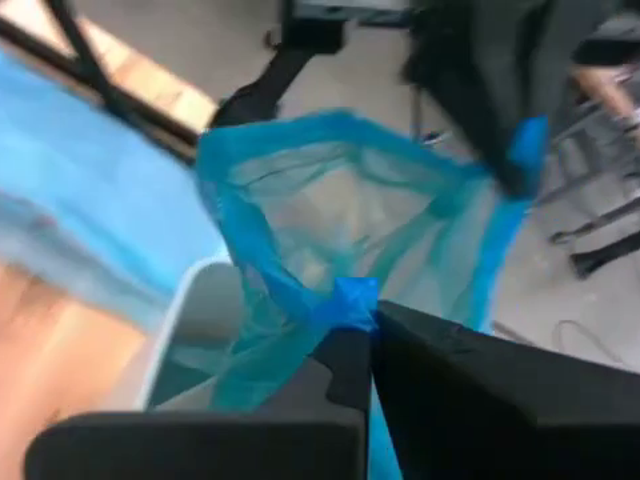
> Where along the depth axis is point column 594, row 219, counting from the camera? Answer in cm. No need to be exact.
355
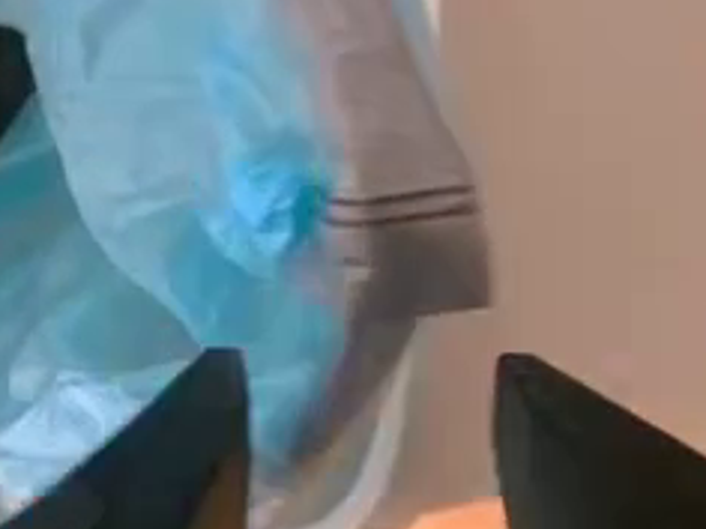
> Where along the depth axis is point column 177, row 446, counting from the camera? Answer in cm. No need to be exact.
8
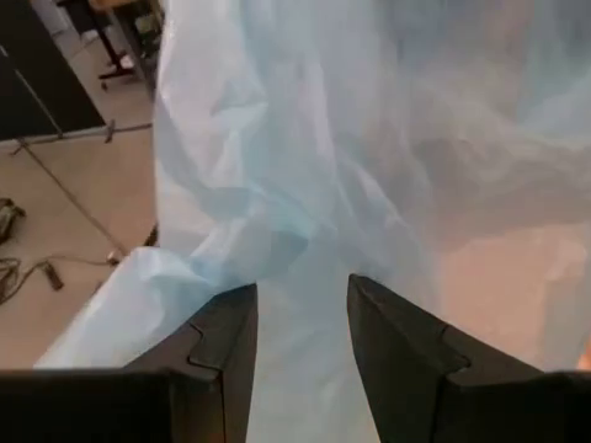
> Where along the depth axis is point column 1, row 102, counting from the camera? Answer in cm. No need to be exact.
317
